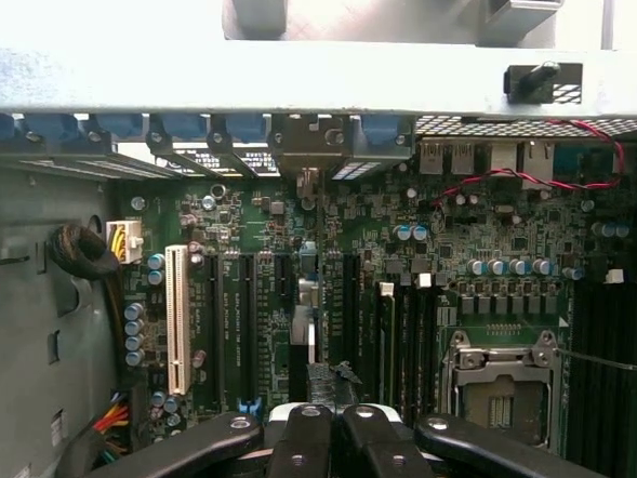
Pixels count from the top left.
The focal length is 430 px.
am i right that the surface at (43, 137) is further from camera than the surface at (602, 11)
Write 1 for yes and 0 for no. 0
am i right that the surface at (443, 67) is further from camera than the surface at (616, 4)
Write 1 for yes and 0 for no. 0
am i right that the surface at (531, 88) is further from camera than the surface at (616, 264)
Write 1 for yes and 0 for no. 0
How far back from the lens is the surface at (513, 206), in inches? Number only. 10.2
